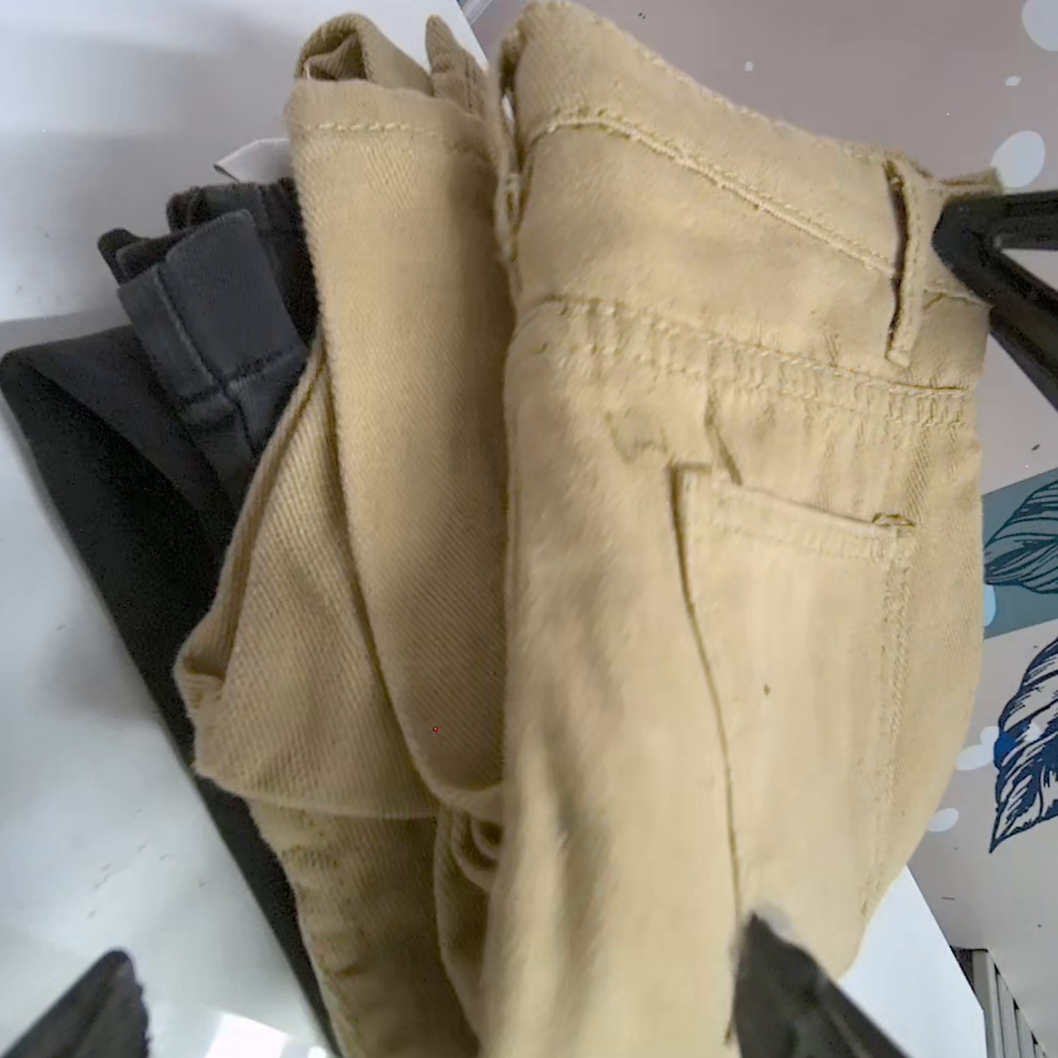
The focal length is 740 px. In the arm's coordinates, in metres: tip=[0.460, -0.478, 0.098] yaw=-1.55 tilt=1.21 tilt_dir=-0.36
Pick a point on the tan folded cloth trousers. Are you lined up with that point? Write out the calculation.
Tan folded cloth trousers: at (650, 596)
Going straight down, the gripper lands at: (162, 1010)
Error right in the image ≈ 0.034 m
Error up in the image ≈ 0.058 m
Image right, in the arm's axes = (cos(yaw), sin(yaw)) = (cos(-1.55), sin(-1.55)) = (0.021, -1.000)
Image up, in the arm's axes = (-sin(yaw), cos(yaw)) = (1.000, 0.021)
Move = error right × image right + error up × image up = 0.034 × (0.021, -1.000) + 0.058 × (1.000, 0.021) = (0.059, -0.033) m
Goal = tip + move = (0.460, -0.478) + (0.059, -0.033) = (0.519, -0.511) m
Length of the move = √(0.059² + (-0.033)²) = 0.068 m
Lined up (within 0.02 m)? 0.068 ≥ 0.02, so no
